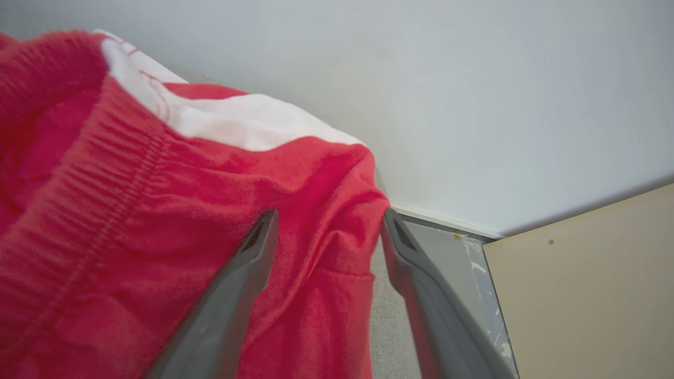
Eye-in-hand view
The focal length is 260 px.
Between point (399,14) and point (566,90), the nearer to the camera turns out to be point (399,14).
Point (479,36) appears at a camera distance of twelve inches.
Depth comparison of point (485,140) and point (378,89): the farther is point (485,140).
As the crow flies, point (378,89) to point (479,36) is five inches.
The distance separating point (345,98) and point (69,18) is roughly thirteen inches.
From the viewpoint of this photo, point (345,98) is fourteen inches away.
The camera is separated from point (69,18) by ten inches.
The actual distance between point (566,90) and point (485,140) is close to five inches.
